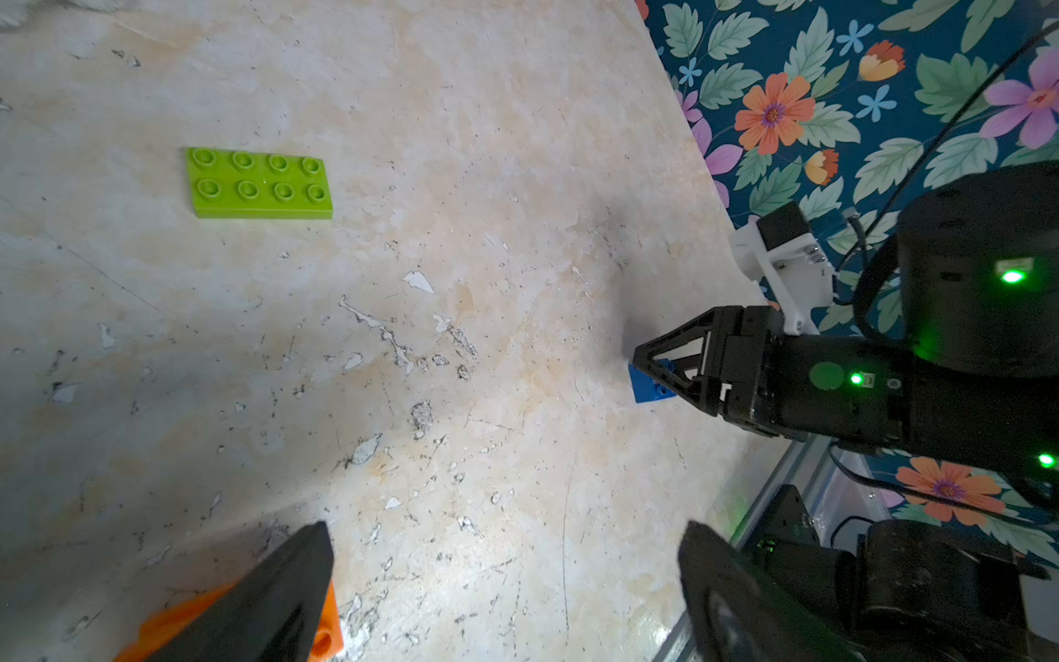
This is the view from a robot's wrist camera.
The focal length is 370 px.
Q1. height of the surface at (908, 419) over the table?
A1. 6.7in

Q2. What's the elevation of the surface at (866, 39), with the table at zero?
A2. 6.6in

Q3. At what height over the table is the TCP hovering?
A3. 5.2in

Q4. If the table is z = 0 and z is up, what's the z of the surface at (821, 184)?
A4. 3.3in

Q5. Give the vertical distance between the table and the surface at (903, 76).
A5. 7.1in

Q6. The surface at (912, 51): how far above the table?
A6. 7.6in

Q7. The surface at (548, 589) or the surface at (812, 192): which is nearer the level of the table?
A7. the surface at (548, 589)

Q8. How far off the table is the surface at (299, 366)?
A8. 0.0in

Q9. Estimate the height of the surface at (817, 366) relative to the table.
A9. 5.6in

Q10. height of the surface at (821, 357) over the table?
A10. 5.7in

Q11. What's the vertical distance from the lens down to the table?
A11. 8.8in

